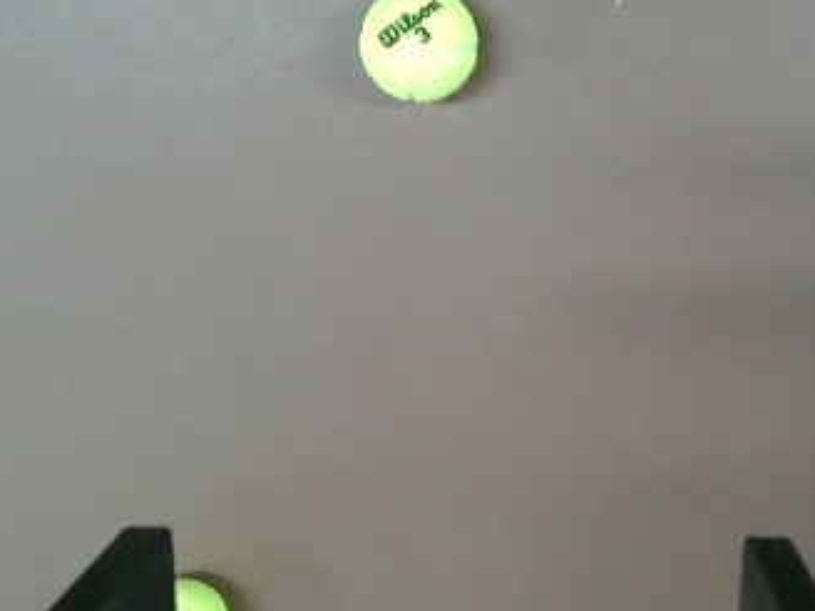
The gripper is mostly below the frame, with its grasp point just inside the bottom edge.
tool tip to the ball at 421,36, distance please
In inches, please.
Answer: approx. 16.2 inches
